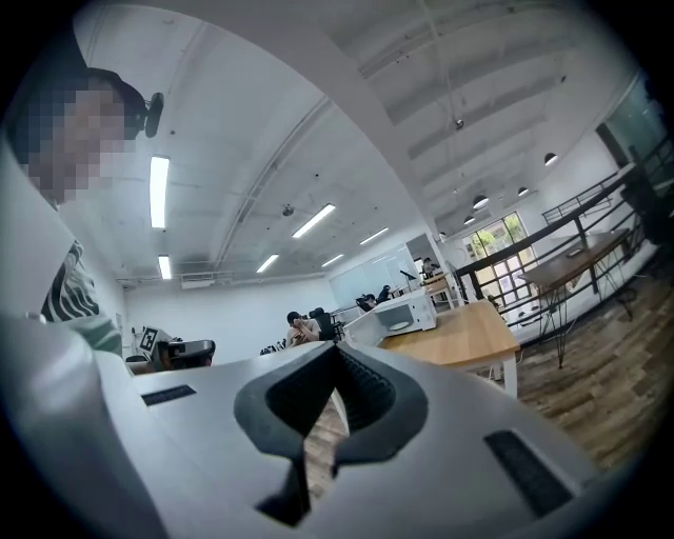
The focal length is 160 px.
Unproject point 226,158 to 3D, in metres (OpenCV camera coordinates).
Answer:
(-1.637, -1.597, 1.785)

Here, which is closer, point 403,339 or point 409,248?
point 403,339

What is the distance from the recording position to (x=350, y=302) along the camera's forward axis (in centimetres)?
665.9

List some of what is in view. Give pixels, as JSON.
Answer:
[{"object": "microwave", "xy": [408, 313]}]

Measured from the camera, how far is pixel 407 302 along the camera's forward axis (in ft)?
3.55

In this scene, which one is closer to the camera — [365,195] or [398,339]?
[398,339]

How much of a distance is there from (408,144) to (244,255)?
560.8 cm

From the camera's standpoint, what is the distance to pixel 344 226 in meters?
5.79

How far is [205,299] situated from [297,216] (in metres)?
3.93

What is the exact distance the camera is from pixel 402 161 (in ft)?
4.16

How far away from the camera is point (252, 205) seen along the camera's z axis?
2.78 metres

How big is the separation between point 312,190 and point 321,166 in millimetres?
661

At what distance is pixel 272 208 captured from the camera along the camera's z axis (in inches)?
136.07

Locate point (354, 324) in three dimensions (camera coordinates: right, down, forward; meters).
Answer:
(0.107, 0.385, 1.017)

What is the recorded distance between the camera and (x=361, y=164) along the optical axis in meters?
3.10

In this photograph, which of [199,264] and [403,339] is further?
[199,264]

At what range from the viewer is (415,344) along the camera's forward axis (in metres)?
0.86

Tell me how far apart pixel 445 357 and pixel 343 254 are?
646.3cm
